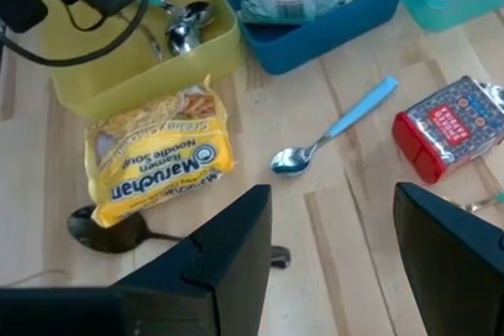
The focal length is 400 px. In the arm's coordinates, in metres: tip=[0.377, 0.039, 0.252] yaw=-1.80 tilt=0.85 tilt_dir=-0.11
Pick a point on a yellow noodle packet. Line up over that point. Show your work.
Yellow noodle packet: at (159, 159)
Where the gripper would land: (359, 300)
Error right in the picture ~ -0.169 m
Error up in the picture ~ 0.114 m
Picture right, in the arm's axes = (cos(yaw), sin(yaw)) = (cos(-1.80), sin(-1.80)) = (-0.227, -0.974)
Picture up, in the arm's axes = (-sin(yaw), cos(yaw)) = (0.974, -0.227)
Move = error right * picture right + error up * picture up = -0.169 * (-0.227, -0.974) + 0.114 * (0.974, -0.227) = (0.149, 0.139) m
Goal = tip + move = (0.377, 0.039) + (0.149, 0.139) = (0.526, 0.178) m
Distance to move = sqrt(0.149**2 + 0.139**2) = 0.204 m
Already lined up (within 0.02 m)? 0.204 >= 0.02, so no
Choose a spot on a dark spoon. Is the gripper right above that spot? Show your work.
Dark spoon: at (114, 230)
Where the gripper would land: (359, 300)
Error right in the picture ~ -0.214 m
Error up in the picture ~ 0.058 m
Picture right, in the arm's axes = (cos(yaw), sin(yaw)) = (cos(-1.80), sin(-1.80)) = (-0.227, -0.974)
Picture up, in the arm's axes = (-sin(yaw), cos(yaw)) = (0.974, -0.227)
Move = error right * picture right + error up * picture up = -0.214 * (-0.227, -0.974) + 0.058 * (0.974, -0.227) = (0.105, 0.195) m
Goal = tip + move = (0.377, 0.039) + (0.105, 0.195) = (0.482, 0.234) m
Distance to move = sqrt(0.105**2 + 0.195**2) = 0.221 m
Lined up (within 0.02 m)? 0.221 >= 0.02, so no
